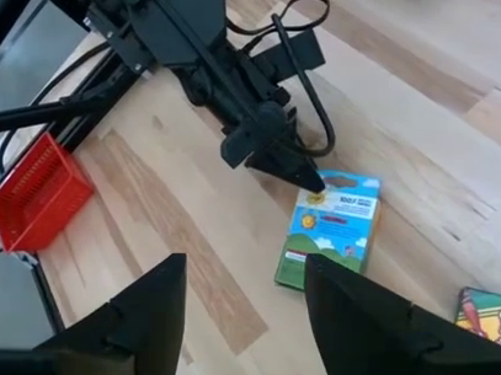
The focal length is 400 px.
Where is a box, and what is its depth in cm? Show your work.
Position in the image: (335, 215)
Edge pixels: (290, 221), (371, 243)
Apparent span = √((371 − 290)² + (243 − 221)²) = 84 px
True span ≈ 7.4 cm
Depth = focal length × true span ÷ apparent span = 400 × 7.4 ÷ 84 = 35.2 cm
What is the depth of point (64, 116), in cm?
58.0
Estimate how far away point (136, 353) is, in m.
0.061
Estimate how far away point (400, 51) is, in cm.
40.9
